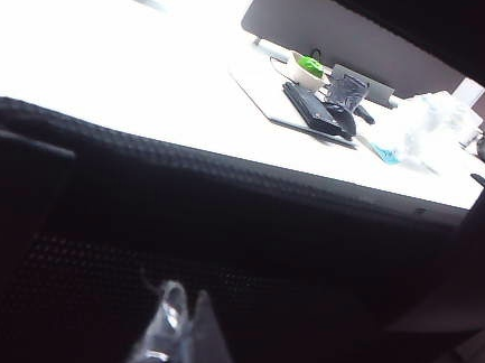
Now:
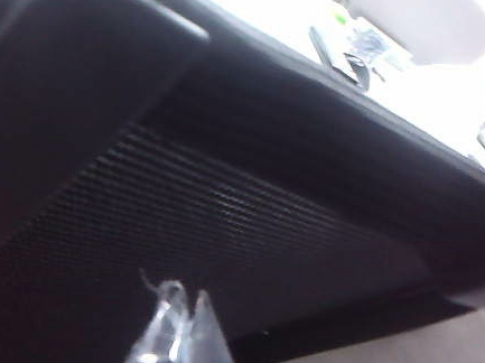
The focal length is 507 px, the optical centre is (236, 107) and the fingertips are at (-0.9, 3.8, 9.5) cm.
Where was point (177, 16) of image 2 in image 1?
[46, 145]
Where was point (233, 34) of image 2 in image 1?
[98, 147]
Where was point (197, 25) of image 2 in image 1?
[64, 148]
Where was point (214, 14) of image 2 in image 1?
[80, 135]
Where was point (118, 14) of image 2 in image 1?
out of view
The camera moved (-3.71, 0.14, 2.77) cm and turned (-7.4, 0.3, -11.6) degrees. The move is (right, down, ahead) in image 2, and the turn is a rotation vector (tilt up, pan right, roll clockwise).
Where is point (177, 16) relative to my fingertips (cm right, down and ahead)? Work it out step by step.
Same point in image 1: (46, 145)
Lens distortion: small
Corrected for the turn = (46, 145) rotated by (7.4, -0.3, 11.6) degrees = (45, 40)
Shift in x = 45 − 177 = -132 px
Pixels from centre = 45 − 236 = -191 px
Depth = (focal length × move right − pixels from centre × move ahead) ÷ shift = (507 × (-3.71) − (-191) × 2.77) ÷ (-132) = (-1880.97 − (-529.07)) ÷ (-132) = -1351.9 ÷ (-132) = 10.2 cm
Right of the camera = (x − centre x) × depth ÷ focal length = (177 − 236) × 10.2 ÷ 507 = -1.2 cm
Down from the camera = (y − centre y) × depth ÷ focal length = (16 − 107) × 10.2 ÷ 507 = -1.8 cm
From the fingertips = (right, down, depth) − fingertips = (-1.2, -1.8, 10.2) − (-0.9, 3.8, 9.5) = (-0.3, -5.6, 0.7) cm
Would the fingertips close on that exact spot? no
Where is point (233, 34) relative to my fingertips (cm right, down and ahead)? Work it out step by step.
Same point in image 1: (98, 147)
Lens distortion: small
Corrected for the turn = (98, 147) rotated by (7.4, -0.3, 11.6) degrees = (96, 53)
Shift in x = 96 − 233 = -137 px
Pixels from centre = 96 − 236 = -140 px
Depth = (focal length × move right − pixels from centre × move ahead) ÷ shift = (507 × (-3.71) − (-140) × 2.77) ÷ (-137) = (-1880.97 − (-387.8)) ÷ (-137) = -1493.17 ÷ (-137) = 10.9 cm
Right of the camera = (x − centre x) × depth ÷ focal length = (233 − 236) × 10.9 ÷ 507 = -0.1 cm
Down from the camera = (y − centre y) × depth ÷ focal length = (34 − 107) × 10.9 ÷ 507 = -1.6 cm
From the fingertips = (right, down, depth) − fingertips = (-0.1, -1.6, 10.9) − (-0.9, 3.8, 9.5) = (0.8, -5.4, 1.4) cm
Would the fingertips close on that exact spot? no
